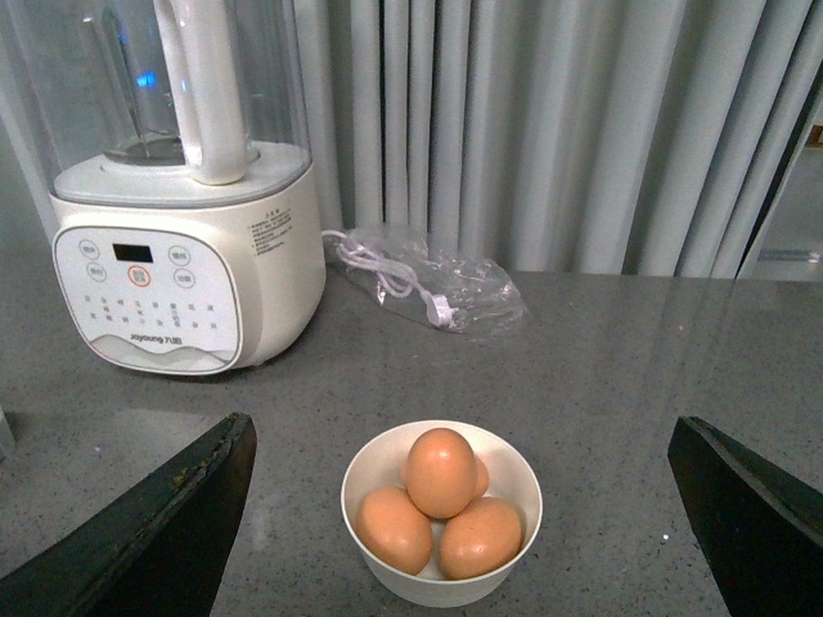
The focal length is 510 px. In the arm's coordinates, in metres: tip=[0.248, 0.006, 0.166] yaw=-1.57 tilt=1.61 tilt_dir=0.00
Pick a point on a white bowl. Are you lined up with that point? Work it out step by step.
White bowl: at (443, 585)
Going straight down, the gripper lands: below the image
Gap right in the image ≈ 0.004 m
Gap up in the image ≈ 0.088 m
Image right, in the arm's axes = (cos(yaw), sin(yaw)) = (cos(-1.57), sin(-1.57)) = (0.001, -1.000)
Image up, in the arm's axes = (-sin(yaw), cos(yaw)) = (1.000, 0.001)
Move = gap right * image right + gap up * image up = 0.004 * (0.001, -1.000) + 0.088 * (1.000, 0.001) = (0.088, -0.004) m
Target = tip + move = (0.248, 0.006) + (0.088, -0.004) = (0.336, 0.002) m
Length of the move = sqrt(0.088^2 + (-0.004)^2) = 0.088 m
Lined up (within 0.02 m)? 0.088 >= 0.02, so no
